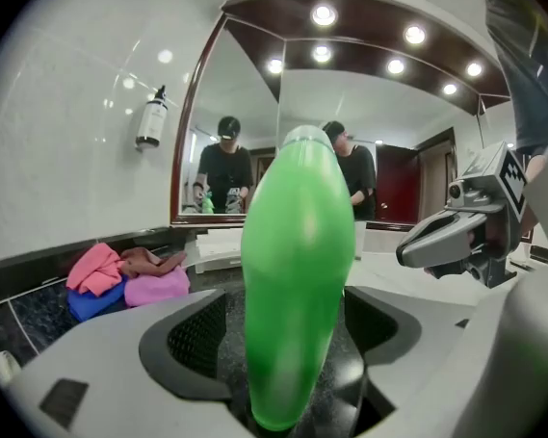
Q1. Pixel (354, 116) is how far from the camera?
(1) 1.49 m (2) 3.06 m (3) 0.35 m (4) 0.73 m
A1. 1

Q2. Pixel (239, 236) closer than pixel (365, 110)?
(1) Yes (2) No
A2. 1

Q3. Which object has the greater depth, pixel (357, 133) or pixel (389, 224)?
(1) pixel (357, 133) (2) pixel (389, 224)
A3. 1

Q4. How much is the distance from pixel (385, 127) to pixel (239, 236)?
(1) 0.82 m (2) 2.37 m (3) 1.17 m (4) 1.66 m
A4. 2

